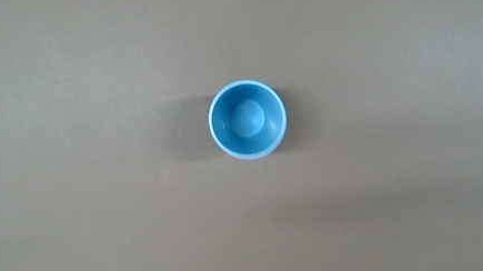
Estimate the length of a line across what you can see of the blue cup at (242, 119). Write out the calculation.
Real size ≈ 8.3 cm
Edge pixels: (209, 119), (285, 119)
Size in pixels = 285 - 209 = 76 px
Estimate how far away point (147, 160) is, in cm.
53.9
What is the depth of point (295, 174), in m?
0.55
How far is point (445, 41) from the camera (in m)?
0.52
